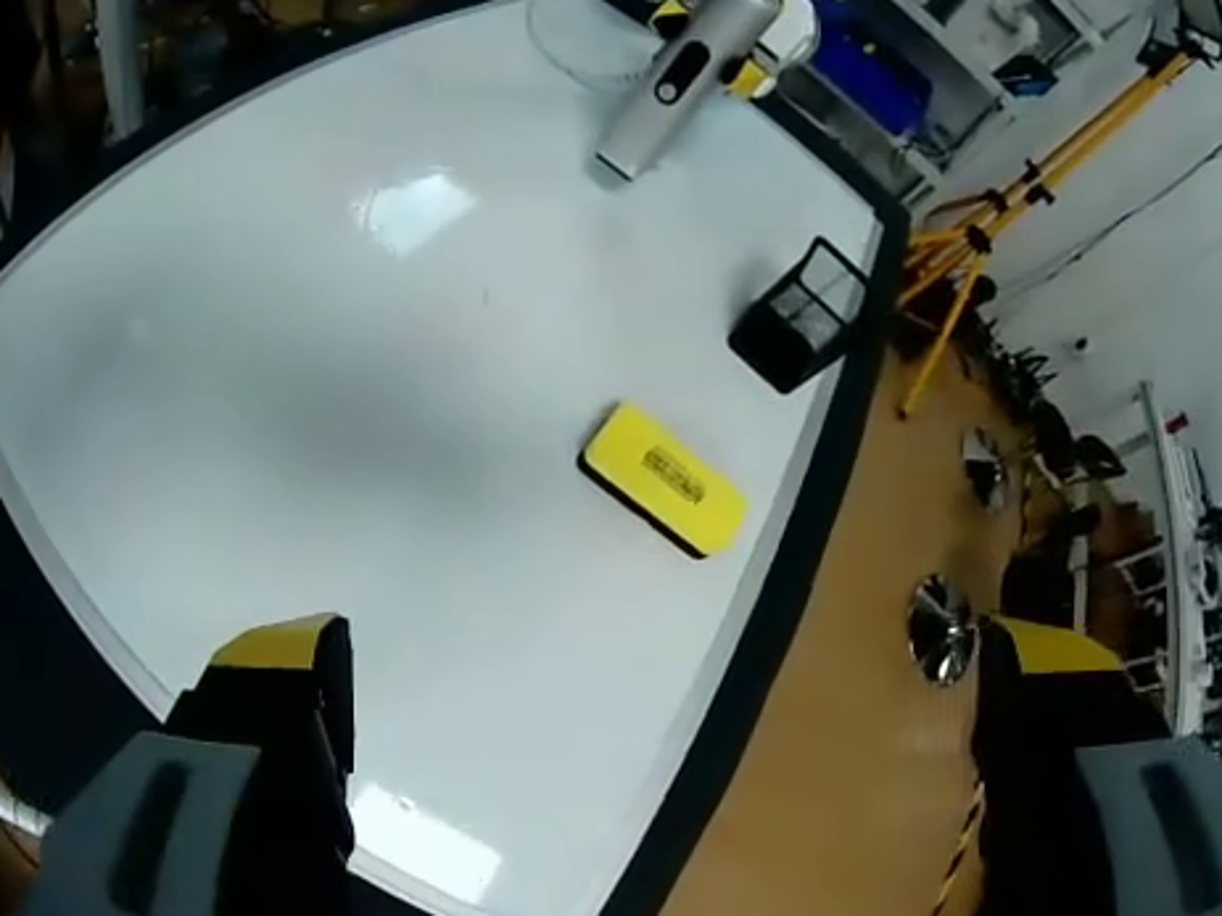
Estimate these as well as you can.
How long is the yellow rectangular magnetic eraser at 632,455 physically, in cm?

11.0 centimetres

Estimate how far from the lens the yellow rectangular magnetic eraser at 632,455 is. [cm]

34.4 centimetres

